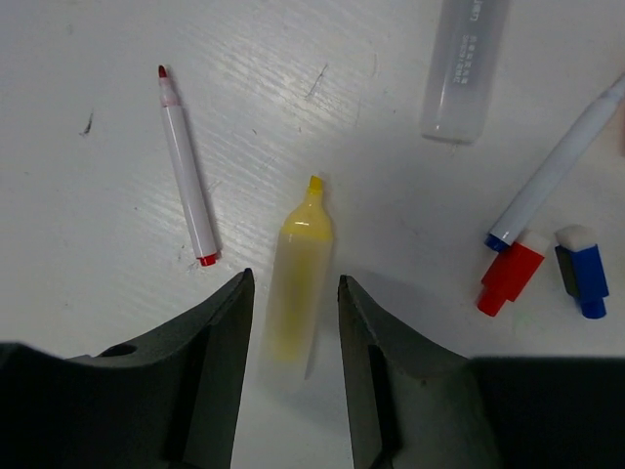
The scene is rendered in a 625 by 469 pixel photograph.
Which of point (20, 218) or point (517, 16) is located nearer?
point (517, 16)

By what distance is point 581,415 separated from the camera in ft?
0.103

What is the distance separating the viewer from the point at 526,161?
0.162 metres

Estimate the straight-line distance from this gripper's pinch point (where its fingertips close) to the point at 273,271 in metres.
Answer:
0.034

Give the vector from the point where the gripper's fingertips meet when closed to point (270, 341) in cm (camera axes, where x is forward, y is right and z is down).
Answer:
(4.0, -1.4, 3.4)

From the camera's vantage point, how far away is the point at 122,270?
0.620ft

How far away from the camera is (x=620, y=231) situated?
0.542 feet

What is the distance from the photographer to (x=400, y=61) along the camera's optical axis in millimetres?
157

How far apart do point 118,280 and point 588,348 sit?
0.753ft

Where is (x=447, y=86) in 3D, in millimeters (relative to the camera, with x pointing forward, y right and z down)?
(155, 56, -62)

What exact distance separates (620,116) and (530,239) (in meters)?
0.061

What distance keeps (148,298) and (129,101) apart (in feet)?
0.309

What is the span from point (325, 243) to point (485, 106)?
0.089 m

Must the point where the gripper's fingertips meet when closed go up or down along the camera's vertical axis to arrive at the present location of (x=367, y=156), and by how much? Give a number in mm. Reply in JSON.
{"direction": "up", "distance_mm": 53}

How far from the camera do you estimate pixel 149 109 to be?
170mm

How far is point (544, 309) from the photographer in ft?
0.576

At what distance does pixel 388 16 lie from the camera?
15.4 cm

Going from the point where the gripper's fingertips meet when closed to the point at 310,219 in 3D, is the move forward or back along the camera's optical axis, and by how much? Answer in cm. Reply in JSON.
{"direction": "forward", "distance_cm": 2.0}

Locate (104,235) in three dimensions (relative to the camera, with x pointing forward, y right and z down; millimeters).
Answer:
(186, -101, -1)

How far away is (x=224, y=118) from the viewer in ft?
0.552

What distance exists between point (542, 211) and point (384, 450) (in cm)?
14.1

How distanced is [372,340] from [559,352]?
0.145 m

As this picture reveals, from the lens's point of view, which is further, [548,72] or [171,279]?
[171,279]

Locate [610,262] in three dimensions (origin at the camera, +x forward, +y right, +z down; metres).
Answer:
(0.168, 0.134, 0.011)

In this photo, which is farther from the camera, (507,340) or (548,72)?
(507,340)
